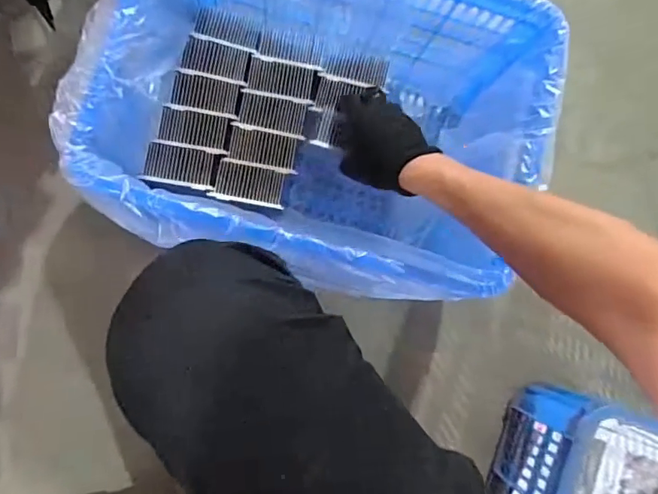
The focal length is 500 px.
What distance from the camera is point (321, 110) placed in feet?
2.34

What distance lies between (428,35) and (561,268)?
1.308 ft

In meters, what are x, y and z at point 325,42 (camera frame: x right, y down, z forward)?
(-0.006, -0.304, 0.716)

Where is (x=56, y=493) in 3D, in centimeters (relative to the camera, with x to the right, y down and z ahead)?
(-40.0, 35.8, 73.1)

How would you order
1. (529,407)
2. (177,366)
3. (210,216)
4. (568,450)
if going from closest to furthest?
1. (177,366)
2. (210,216)
3. (568,450)
4. (529,407)

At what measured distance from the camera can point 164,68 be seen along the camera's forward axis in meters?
0.60

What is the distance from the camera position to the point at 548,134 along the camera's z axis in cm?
54.8

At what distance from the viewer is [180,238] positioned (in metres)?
0.52

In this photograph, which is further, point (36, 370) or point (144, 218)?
point (36, 370)

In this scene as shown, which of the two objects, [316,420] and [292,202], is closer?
[316,420]

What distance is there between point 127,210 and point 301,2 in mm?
374

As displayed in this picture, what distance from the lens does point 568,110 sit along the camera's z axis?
0.90m

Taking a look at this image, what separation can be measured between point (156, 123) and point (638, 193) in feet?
2.60

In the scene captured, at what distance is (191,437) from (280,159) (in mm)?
484

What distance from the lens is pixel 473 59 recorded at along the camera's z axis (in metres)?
0.69

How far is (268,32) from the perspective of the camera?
712mm

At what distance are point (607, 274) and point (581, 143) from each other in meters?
0.62

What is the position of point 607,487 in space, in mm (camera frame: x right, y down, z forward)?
(423, 364, 817)

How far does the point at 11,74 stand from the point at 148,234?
1.518 ft

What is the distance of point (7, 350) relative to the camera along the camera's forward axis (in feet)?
2.29

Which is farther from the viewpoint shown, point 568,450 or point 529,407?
point 529,407

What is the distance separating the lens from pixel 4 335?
696 mm

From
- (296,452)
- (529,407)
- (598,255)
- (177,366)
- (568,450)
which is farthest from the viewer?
(529,407)
